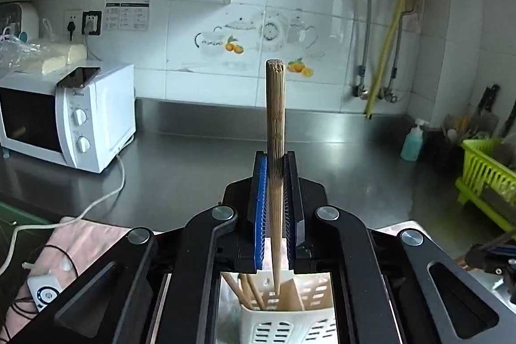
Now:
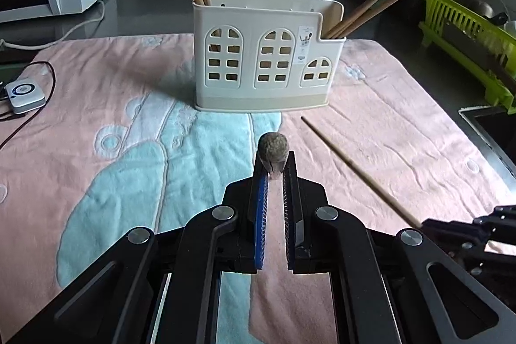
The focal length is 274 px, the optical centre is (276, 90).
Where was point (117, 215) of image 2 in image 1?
out of view
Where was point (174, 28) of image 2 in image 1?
hidden
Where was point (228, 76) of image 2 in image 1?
[274, 339]
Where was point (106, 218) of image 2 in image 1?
out of view
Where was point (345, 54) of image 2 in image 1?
hidden
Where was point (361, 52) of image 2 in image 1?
hidden
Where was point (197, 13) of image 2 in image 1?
[244, 312]
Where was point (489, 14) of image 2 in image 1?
out of view
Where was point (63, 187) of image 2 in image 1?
out of view
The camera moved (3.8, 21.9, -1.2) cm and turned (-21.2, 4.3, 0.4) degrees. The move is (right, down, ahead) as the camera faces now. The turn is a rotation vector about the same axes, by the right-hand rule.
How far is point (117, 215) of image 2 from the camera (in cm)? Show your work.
In image 1: out of view, so can't triangulate
Depth ≈ 20.7 cm
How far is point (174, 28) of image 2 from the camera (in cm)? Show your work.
In image 1: hidden, so can't triangulate
Depth ≈ 58.7 cm
